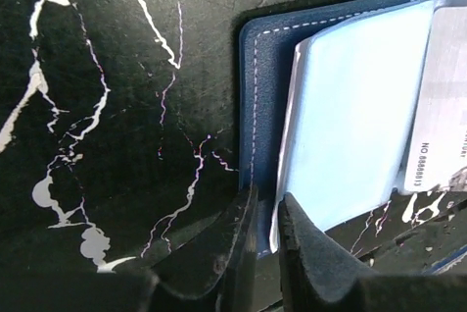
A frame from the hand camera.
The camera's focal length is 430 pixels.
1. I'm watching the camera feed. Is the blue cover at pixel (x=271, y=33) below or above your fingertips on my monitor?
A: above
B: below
A: above
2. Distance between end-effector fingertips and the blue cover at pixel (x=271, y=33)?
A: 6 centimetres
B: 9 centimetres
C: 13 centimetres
A: 6 centimetres
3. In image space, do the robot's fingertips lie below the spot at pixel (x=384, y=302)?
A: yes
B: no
B: no
